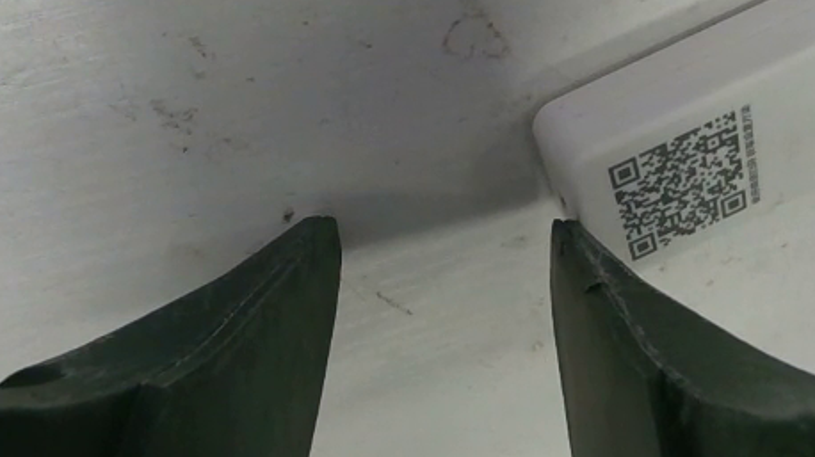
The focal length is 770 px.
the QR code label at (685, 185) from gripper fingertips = 4.7 centimeters
